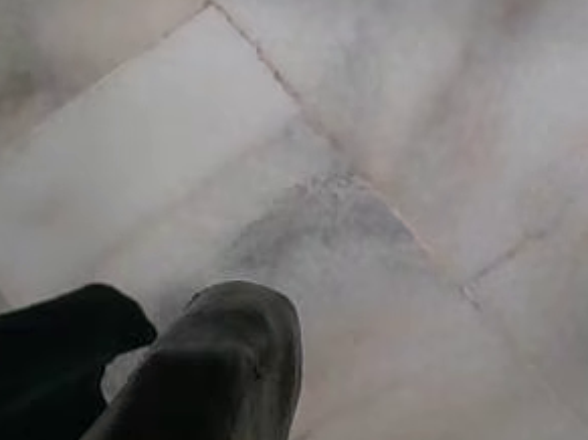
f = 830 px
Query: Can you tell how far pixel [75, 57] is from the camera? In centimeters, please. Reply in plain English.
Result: 70.8 centimetres or so.
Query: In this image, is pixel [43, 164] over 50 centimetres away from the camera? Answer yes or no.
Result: Yes
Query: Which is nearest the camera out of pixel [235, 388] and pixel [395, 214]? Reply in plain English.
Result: Should be pixel [235, 388].
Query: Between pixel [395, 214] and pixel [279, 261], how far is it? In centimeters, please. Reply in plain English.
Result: The distance is about 10.0 centimetres.
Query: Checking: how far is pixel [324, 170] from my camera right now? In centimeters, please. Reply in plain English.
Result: Somewhere near 64.8 centimetres.
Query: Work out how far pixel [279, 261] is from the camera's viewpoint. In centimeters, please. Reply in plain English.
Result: 66.3 centimetres, roughly.
